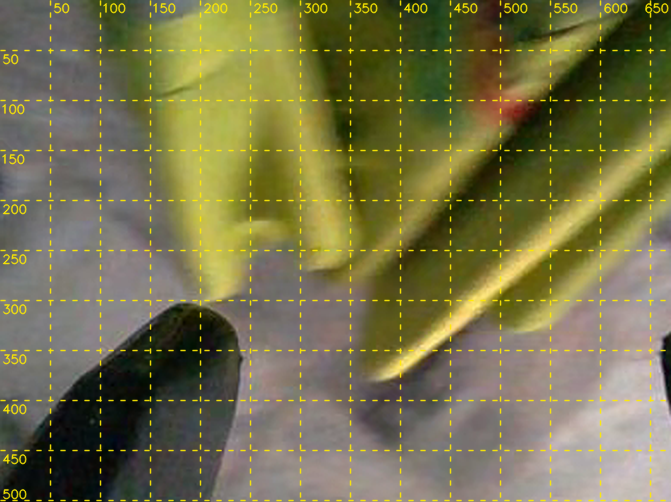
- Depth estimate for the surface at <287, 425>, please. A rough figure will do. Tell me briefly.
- About 69 centimeters.
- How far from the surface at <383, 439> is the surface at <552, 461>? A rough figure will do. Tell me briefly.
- The distance is about 18 centimeters.
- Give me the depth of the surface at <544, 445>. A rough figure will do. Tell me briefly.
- 71 centimeters from the camera.
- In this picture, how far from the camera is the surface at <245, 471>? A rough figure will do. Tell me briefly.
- 69 centimeters, roughly.
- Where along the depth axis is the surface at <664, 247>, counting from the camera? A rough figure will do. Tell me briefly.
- Roughly 76 centimeters.
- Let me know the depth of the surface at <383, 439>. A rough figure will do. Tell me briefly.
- It's roughly 70 centimeters from the lens.
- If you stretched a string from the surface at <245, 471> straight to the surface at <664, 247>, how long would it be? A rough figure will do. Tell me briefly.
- Roughly 52 centimeters in a straight line.
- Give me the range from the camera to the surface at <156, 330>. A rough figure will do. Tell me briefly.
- Approximately 9 centimeters.
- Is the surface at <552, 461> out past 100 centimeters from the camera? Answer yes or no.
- No.
